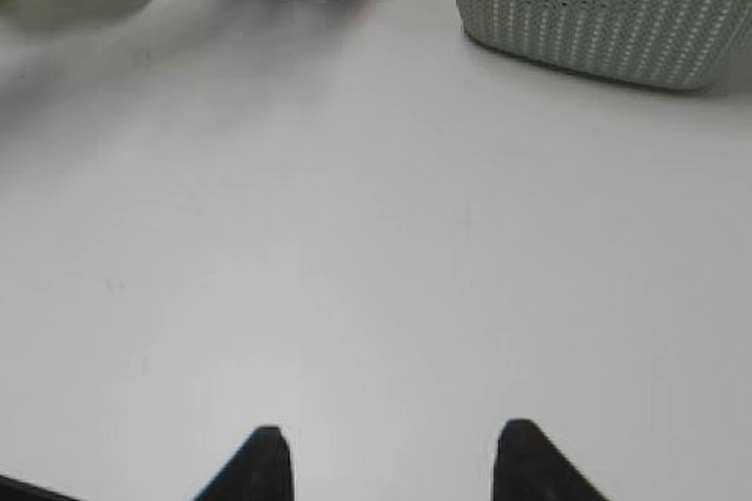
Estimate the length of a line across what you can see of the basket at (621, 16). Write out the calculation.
Physical span: about 16.2 cm
Edge pixels: (467, 35), (751, 35)
Apparent span = 751 - 467 = 284 px
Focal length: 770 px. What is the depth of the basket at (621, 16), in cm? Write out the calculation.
Distance = focal length * physical span / apparent span = 770 * 16.2 / 284 = 43.9 cm
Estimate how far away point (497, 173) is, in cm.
42.7
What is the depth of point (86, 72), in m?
0.47
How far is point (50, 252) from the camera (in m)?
0.40
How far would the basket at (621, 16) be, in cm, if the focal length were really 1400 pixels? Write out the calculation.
Distance = focal length * physical span / apparent span = 1400 * 16.2 / 284 = 79.9 cm
